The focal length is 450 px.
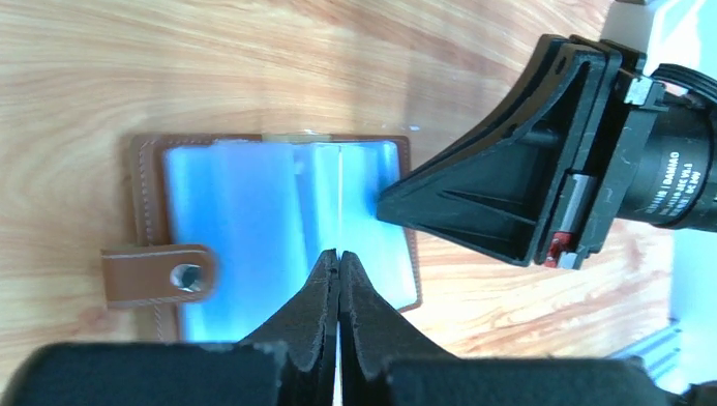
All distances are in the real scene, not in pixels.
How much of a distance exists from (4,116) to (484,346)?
32.2 centimetres

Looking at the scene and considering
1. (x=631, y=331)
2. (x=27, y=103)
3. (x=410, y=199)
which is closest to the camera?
(x=27, y=103)

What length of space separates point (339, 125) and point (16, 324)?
16.3 centimetres

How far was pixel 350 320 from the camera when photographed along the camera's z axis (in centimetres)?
8.8

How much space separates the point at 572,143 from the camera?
18.8cm

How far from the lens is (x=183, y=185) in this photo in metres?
0.177

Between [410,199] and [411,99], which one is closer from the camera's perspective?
[410,199]

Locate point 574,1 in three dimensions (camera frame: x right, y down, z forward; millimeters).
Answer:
(200, -186, 420)

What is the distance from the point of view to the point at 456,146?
0.758 feet

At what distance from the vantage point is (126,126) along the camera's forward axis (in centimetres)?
16.8

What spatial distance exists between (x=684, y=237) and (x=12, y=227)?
2.737 ft

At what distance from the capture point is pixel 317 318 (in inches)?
3.49

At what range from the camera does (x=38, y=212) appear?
0.150m

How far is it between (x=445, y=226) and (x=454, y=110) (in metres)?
0.106

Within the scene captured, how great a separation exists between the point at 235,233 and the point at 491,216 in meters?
0.123

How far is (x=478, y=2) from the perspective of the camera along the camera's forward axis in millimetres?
319

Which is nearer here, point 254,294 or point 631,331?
point 254,294

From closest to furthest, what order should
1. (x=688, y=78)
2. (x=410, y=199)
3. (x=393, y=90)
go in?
1. (x=688, y=78)
2. (x=410, y=199)
3. (x=393, y=90)

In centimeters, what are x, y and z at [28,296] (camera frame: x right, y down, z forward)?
(-11.4, 3.2, 14.9)

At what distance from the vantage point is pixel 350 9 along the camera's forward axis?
241mm

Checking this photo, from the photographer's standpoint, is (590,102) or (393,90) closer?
(590,102)

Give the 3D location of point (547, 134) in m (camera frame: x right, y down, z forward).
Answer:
(0.080, -0.029, 0.193)

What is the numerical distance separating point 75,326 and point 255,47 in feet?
0.451
